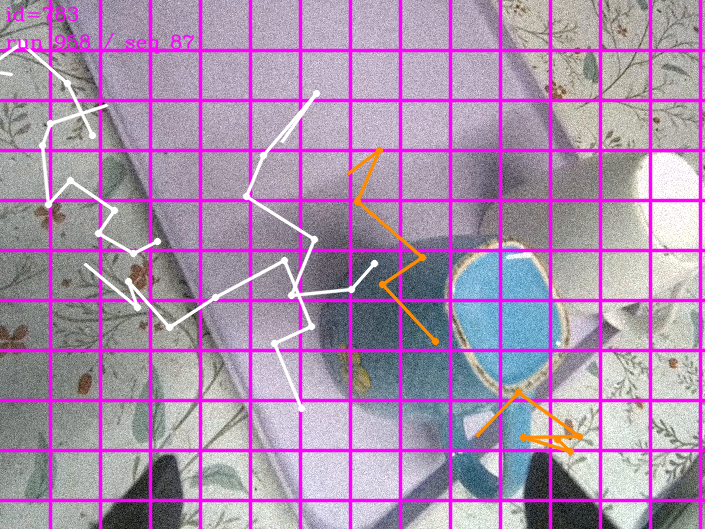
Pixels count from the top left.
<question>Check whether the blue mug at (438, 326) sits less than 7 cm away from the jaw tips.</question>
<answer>No.</answer>
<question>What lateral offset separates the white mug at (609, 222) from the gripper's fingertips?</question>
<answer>My estimate is 12.3 cm right.</answer>
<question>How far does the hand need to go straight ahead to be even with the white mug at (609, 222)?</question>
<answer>About 13.6 cm.</answer>
